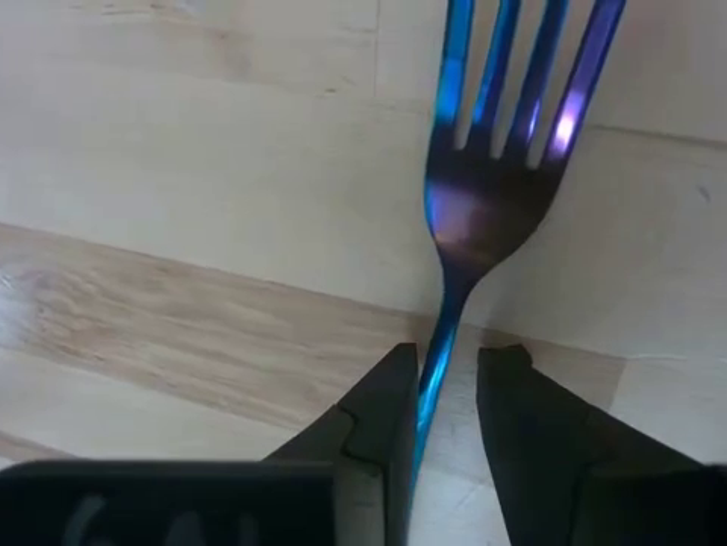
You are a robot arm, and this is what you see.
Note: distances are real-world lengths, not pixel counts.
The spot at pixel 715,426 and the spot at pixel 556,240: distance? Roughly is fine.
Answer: 2 in.
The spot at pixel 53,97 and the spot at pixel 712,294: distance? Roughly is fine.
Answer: 6 in.
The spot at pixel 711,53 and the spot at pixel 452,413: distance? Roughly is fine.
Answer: 3 in.
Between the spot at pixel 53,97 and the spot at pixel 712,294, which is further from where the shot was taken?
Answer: The spot at pixel 53,97.
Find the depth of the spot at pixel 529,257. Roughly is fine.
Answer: 4 in.
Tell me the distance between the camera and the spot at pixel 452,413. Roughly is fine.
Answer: 4 in.
